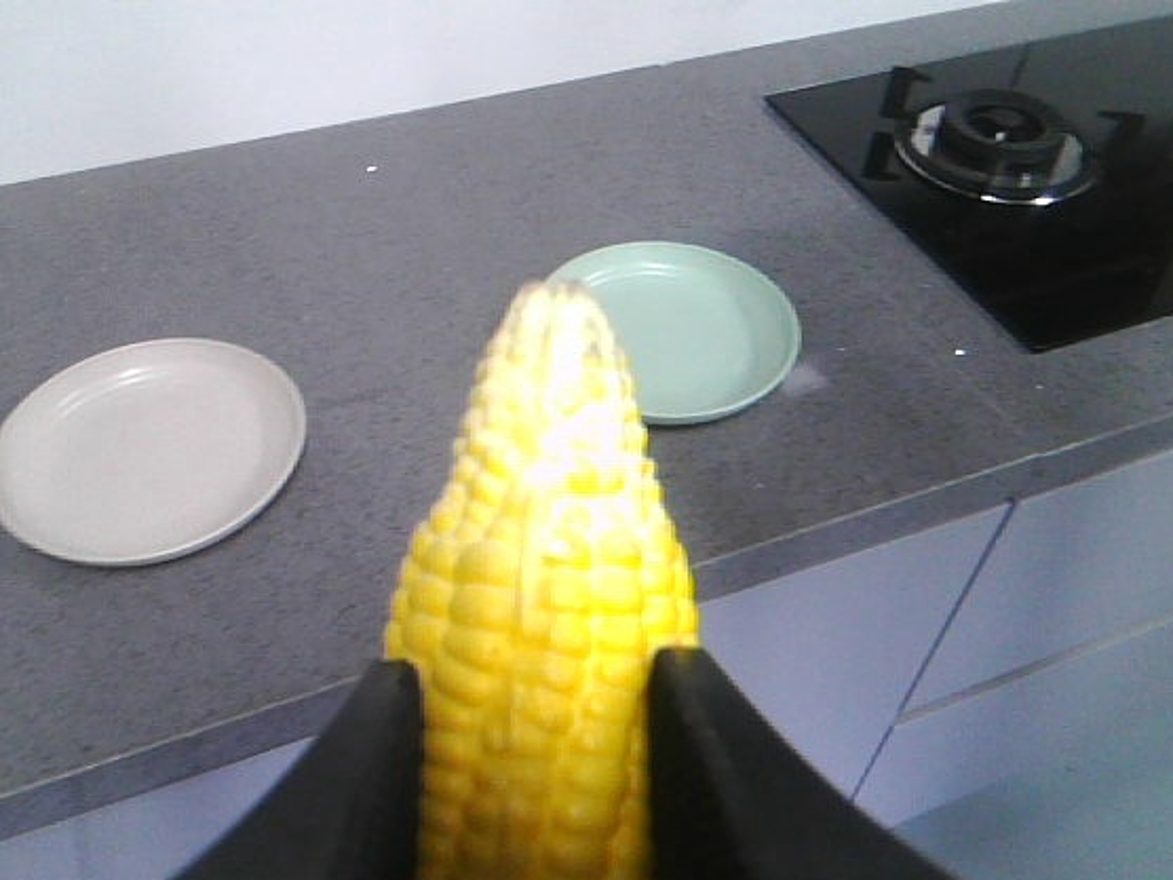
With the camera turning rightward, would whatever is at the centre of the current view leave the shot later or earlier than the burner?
earlier

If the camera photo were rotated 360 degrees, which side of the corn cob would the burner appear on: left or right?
right

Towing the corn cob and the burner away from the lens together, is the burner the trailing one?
no

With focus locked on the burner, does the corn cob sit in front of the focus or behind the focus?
in front of the focus

